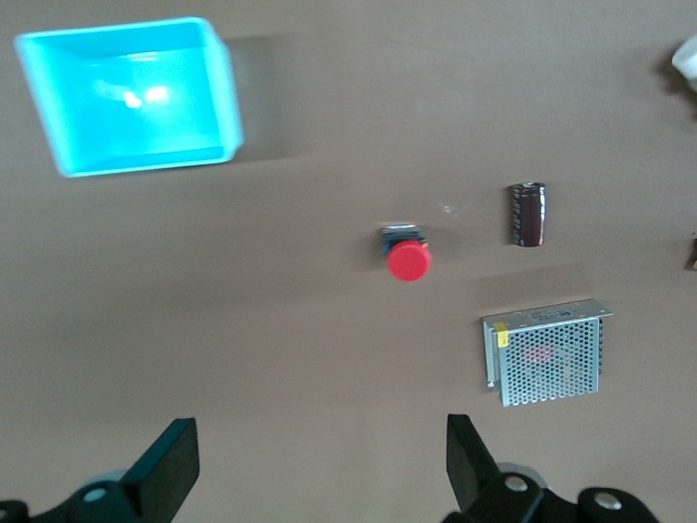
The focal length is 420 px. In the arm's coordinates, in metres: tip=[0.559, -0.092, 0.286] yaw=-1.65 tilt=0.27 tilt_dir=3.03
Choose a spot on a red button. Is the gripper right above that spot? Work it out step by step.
Red button: pixel (410, 262)
Where the gripper would land: (343, 224)
Error right in the image ≈ 0.060 m
Error up in the image ≈ -0.015 m
Image right, in the arm's axes = (cos(yaw), sin(yaw)) = (cos(-1.65), sin(-1.65)) = (-0.079, -0.997)
Image up, in the arm's axes = (-sin(yaw), cos(yaw)) = (0.997, -0.079)
Move = error right × image right + error up × image up = 0.060 × (-0.079, -0.997) + (-0.015) × (0.997, -0.079) = (-0.020, -0.059) m
Goal = tip + move = (0.559, -0.092) + (-0.020, -0.059) = (0.539, -0.151) m
Distance to move = √((-0.020)² + (-0.059)²) = 0.062 m
Lined up (within 0.02 m)? 0.062 ≥ 0.02, so no
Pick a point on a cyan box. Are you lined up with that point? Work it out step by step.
Cyan box: pixel (131, 97)
Where the gripper would land: (343, 224)
Error right in the image ≈ -0.199 m
Error up in the image ≈ 0.131 m
Image right, in the arm's axes = (cos(yaw), sin(yaw)) = (cos(-1.65), sin(-1.65)) = (-0.079, -0.997)
Image up, in the arm's axes = (-sin(yaw), cos(yaw)) = (0.997, -0.079)
Move = error right × image right + error up × image up = -0.199 × (-0.079, -0.997) + 0.131 × (0.997, -0.079) = (0.146, 0.188) m
Goal = tip + move = (0.559, -0.092) + (0.146, 0.188) = (0.705, 0.096) m
Distance to move = √(0.146² + 0.188²) = 0.238 m
Lined up (within 0.02 m)? 0.238 ≥ 0.02, so no
